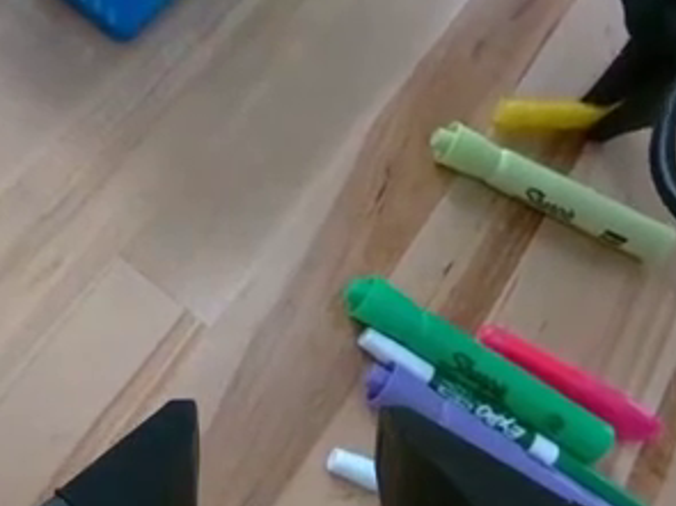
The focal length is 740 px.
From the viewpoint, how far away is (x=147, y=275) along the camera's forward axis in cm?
26.7

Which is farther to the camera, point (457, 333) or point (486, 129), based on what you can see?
point (486, 129)

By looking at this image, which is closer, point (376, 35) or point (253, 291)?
point (253, 291)

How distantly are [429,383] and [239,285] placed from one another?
8.2cm

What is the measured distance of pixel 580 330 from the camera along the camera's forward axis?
1.120ft

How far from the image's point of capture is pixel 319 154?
1.039 feet

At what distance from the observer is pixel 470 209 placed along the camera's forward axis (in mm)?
340

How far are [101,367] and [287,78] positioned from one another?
0.489 feet

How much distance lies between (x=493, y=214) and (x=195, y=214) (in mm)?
137

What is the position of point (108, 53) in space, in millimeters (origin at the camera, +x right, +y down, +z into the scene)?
(-92, -79, 292)

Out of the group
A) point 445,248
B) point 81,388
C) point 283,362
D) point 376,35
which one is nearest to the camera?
point 81,388

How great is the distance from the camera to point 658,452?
0.336 metres

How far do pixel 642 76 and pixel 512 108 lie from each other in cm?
5.5

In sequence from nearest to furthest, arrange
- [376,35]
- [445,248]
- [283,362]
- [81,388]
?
[81,388], [283,362], [445,248], [376,35]

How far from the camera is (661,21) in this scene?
0.272 meters

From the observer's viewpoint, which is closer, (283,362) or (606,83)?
(283,362)

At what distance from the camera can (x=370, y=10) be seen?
357 millimetres

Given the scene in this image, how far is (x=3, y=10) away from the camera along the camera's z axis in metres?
0.280

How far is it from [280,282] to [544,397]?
0.371ft

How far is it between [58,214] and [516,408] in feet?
0.624

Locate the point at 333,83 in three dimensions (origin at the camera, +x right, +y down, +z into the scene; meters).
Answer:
(-0.003, -0.073, 0.333)

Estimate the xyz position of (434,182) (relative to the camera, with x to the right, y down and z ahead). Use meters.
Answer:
(0.041, -0.030, 0.337)

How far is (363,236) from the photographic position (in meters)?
0.311
